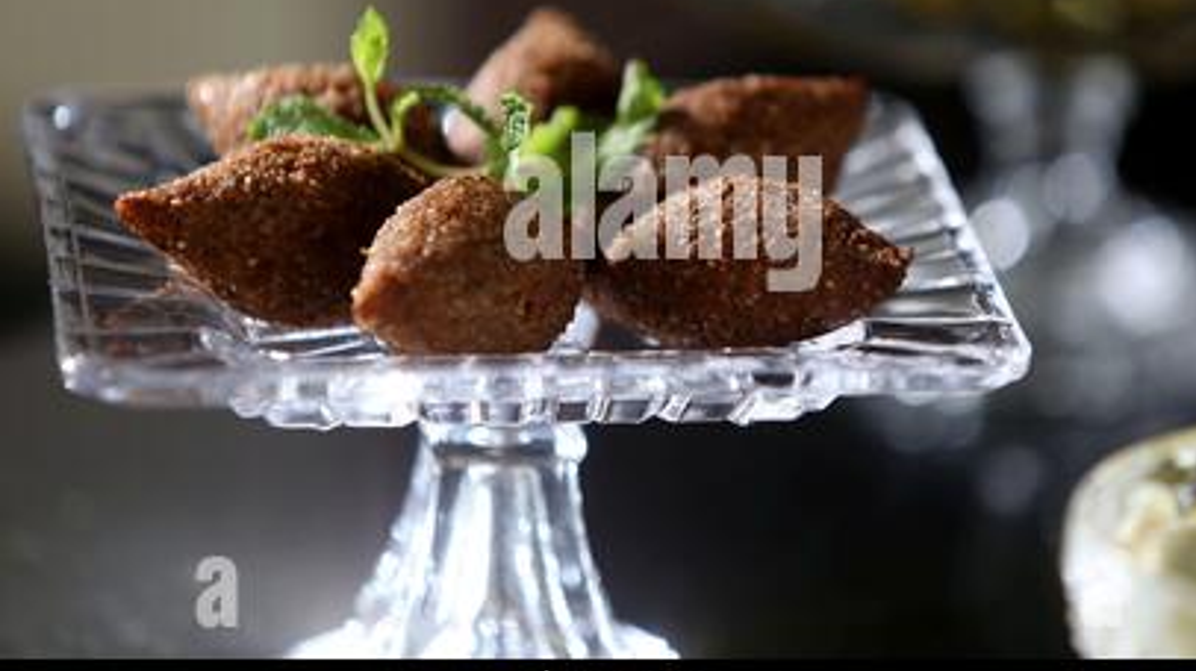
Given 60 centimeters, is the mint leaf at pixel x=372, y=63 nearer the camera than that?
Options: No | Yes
No
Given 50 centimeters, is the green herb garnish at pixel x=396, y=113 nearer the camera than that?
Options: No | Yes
No
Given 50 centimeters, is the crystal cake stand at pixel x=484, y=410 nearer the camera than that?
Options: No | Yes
No
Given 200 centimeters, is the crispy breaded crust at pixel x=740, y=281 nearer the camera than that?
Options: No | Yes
Yes
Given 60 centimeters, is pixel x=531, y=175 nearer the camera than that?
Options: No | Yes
No
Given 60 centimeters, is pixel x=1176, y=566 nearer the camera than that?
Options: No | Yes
No
